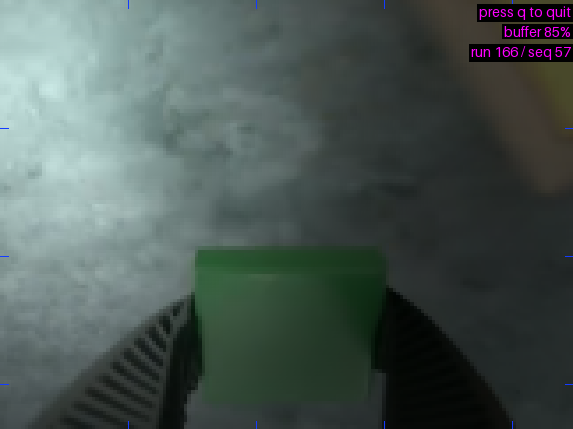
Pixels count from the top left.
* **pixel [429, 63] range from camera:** 119 millimetres
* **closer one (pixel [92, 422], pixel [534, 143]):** Pixel [92, 422]
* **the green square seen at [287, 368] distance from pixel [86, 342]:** 64 millimetres
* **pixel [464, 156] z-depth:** 130 millimetres
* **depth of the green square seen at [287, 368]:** 121 millimetres
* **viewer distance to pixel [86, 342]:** 152 millimetres
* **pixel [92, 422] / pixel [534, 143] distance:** 105 millimetres
